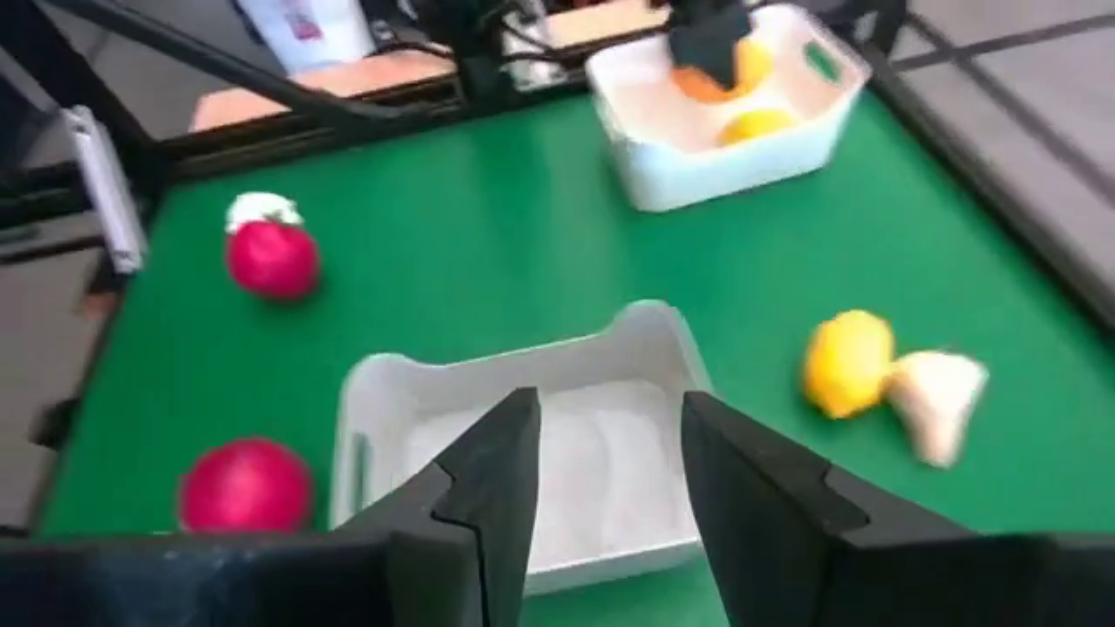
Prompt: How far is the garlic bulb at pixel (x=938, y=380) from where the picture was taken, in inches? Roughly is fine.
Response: 13 in

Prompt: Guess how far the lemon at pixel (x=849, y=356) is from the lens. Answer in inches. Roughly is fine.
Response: 13 in

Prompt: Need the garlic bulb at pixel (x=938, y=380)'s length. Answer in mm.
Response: 59 mm

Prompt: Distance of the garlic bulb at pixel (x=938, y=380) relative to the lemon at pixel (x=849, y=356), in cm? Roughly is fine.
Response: 5 cm

